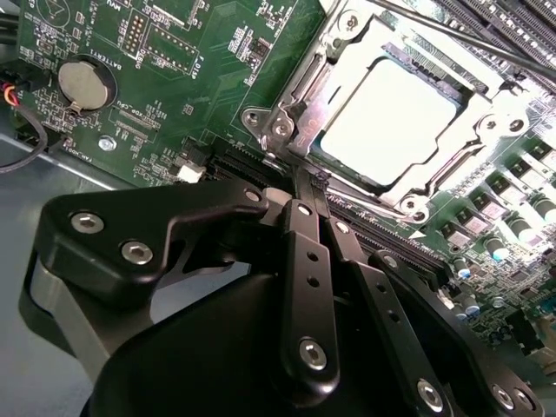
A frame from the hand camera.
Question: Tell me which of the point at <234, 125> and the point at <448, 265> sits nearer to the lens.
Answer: The point at <234, 125>.

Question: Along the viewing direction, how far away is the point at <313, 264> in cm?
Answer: 8.9cm.

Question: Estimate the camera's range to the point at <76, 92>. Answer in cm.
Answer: 14.0cm.

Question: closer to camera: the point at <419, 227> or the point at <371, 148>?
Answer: The point at <371, 148>.

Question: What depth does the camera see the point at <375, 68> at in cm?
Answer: 12.4cm.

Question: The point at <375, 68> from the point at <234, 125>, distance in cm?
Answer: 6.2cm.

